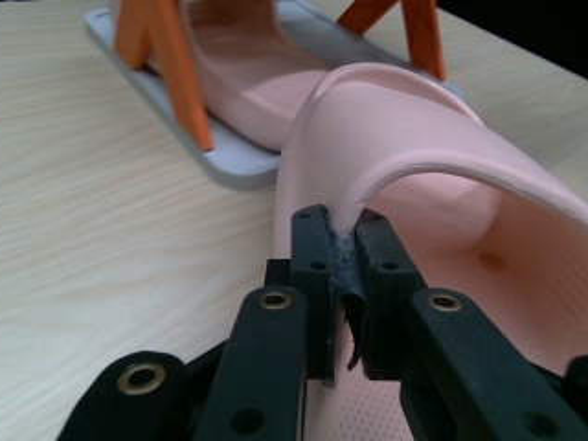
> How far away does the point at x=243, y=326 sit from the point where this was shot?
Roughly 6.5 cm.
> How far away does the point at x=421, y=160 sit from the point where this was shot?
Roughly 9.9 cm.
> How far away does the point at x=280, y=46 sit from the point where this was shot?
Roughly 29.4 cm.
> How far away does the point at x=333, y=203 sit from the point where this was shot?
Roughly 11.0 cm.
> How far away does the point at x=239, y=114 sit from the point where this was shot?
Roughly 24.3 cm.
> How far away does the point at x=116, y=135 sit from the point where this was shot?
Roughly 25.8 cm.
